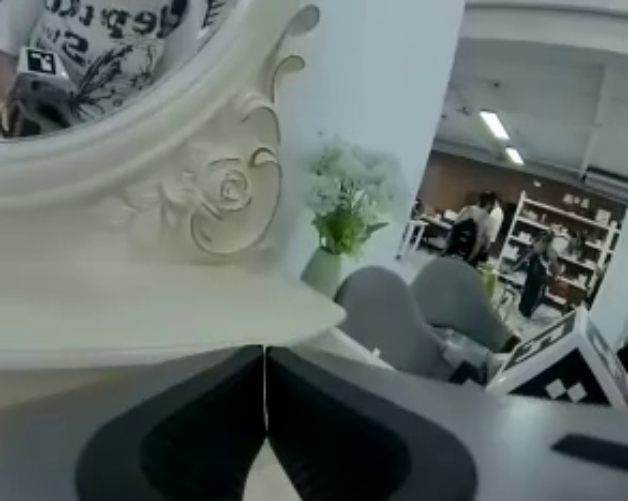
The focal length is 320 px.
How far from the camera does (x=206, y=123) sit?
27.7 centimetres

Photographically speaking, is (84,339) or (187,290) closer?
(84,339)

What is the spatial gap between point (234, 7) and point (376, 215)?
11.64 inches

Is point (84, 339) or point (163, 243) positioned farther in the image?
point (163, 243)

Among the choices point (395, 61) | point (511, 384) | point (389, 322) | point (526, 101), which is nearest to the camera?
point (511, 384)

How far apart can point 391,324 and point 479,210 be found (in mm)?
2808

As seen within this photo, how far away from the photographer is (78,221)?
0.768 ft

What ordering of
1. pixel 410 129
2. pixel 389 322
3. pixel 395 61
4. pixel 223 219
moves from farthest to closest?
1. pixel 389 322
2. pixel 410 129
3. pixel 395 61
4. pixel 223 219

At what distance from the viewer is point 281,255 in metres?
0.446

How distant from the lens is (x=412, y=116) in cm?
67.9

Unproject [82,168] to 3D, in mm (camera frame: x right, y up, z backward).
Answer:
(-182, 60, -211)

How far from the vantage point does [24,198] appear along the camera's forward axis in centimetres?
18.8

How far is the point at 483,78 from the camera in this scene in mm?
3358

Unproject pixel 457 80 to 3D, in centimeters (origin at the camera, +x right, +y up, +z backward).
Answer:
(186.8, 205.8, -360.5)

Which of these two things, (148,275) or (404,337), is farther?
(404,337)

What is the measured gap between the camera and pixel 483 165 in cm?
482.3

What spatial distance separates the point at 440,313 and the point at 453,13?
43.43 inches

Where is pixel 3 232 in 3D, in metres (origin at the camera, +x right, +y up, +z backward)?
(-0.242, 0.004, -0.188)

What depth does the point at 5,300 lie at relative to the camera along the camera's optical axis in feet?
0.582

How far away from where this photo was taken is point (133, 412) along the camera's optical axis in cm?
6.5

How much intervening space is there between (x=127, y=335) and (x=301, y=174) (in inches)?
10.79

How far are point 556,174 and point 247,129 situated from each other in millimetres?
5979

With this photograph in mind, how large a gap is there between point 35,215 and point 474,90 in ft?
15.192
